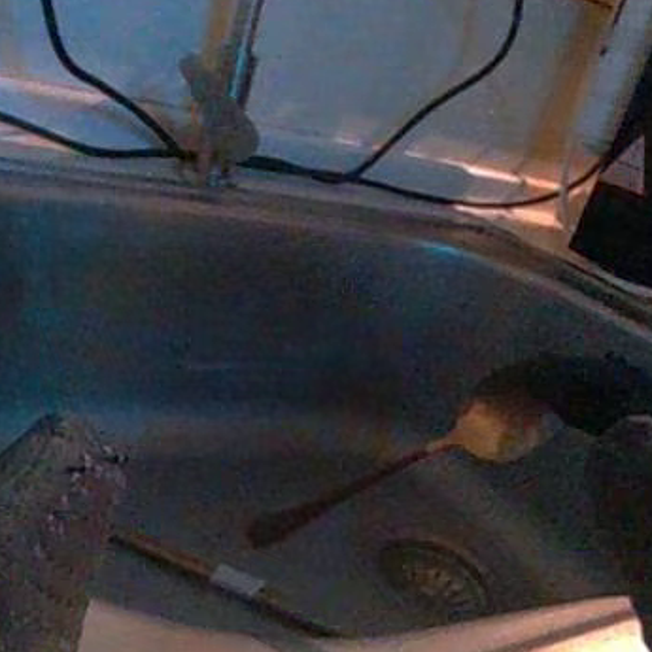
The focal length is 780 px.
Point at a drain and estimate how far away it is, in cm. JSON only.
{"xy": [429, 573], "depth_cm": 52.0}
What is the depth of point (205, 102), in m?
0.473
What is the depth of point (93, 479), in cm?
9.1
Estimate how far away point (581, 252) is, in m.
0.636
